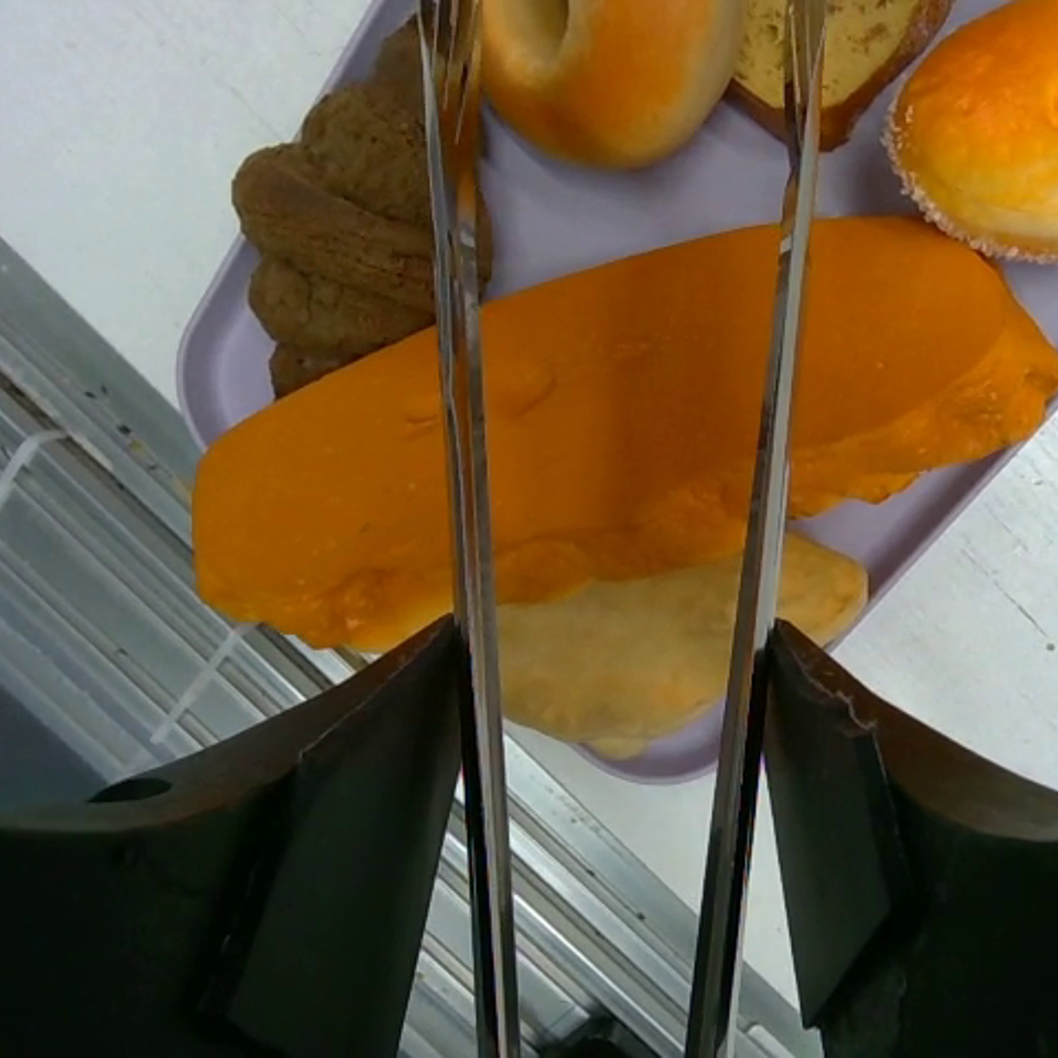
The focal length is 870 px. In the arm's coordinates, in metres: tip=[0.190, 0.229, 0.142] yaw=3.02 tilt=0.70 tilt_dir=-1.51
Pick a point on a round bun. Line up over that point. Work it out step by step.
Round bun: at (609, 82)
Spot straight below the gripper: (657, 568)
Offset right in the image ≈ -0.016 m
Offset up in the image ≈ 0.111 m
Image right, in the arm's axes = (cos(yaw), sin(yaw)) = (cos(3.02), sin(3.02)) = (-0.993, 0.121)
Image up, in the arm's axes = (-sin(yaw), cos(yaw)) = (-0.121, -0.993)
Move = offset right × image right + offset up × image up = -0.016 × (-0.993, 0.121) + 0.111 × (-0.121, -0.993) = (0.002, -0.112) m
Target = tip + move = (0.190, 0.229) + (0.002, -0.112) = (0.192, 0.117) m
Length of the move = √(0.002² + (-0.112)²) = 0.112 m
Lined up before the move (within 0.02 m)? 0.112 ≥ 0.02, so no
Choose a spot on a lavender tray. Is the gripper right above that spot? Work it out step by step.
Lavender tray: at (565, 219)
Spot straight below the gripper: (657, 568)
Offset right in the image ≈ -0.039 m
Offset up in the image ≈ 0.089 m
Image right, in the arm's axes = (cos(yaw), sin(yaw)) = (cos(3.02), sin(3.02)) = (-0.993, 0.121)
Image up, in the arm's axes = (-sin(yaw), cos(yaw)) = (-0.121, -0.993)
Move = offset right × image right + offset up × image up = -0.039 × (-0.993, 0.121) + 0.089 × (-0.121, -0.993) = (0.028, -0.093) m
Target = tip + move = (0.190, 0.229) + (0.028, -0.093) = (0.218, 0.136) m
Length of the move = √(0.028² + (-0.093)²) = 0.097 m
Lined up (within 0.02 m)? 0.097 ≥ 0.02, so no
